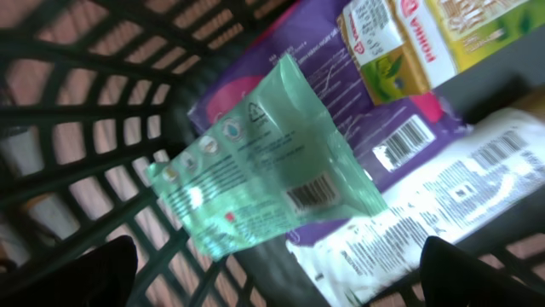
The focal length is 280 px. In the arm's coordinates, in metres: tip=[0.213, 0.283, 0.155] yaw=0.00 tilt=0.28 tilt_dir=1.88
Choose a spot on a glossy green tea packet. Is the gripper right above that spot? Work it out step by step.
Glossy green tea packet: pixel (267, 176)
Going straight down, the gripper lands at: (281, 195)
Error right in the image ~ -0.008 m
Error up in the image ~ 0.010 m
Image right, in the arm's axes = (cos(yaw), sin(yaw)) = (cos(0.00), sin(0.00)) = (1.000, 0.000)
Image up, in the arm's axes = (-sin(yaw), cos(yaw)) = (0.000, 1.000)
Move = error right * image right + error up * image up = -0.008 * (1.000, 0.000) + 0.010 * (0.000, 1.000) = (-0.008, 0.010) m
Goal = tip + move = (0.213, 0.283) + (-0.008, 0.010) = (0.205, 0.293) m
Distance to move = sqrt((-0.008)**2 + 0.010**2) = 0.013 m
Lined up (within 0.02 m)? 0.013 < 0.02, so yes
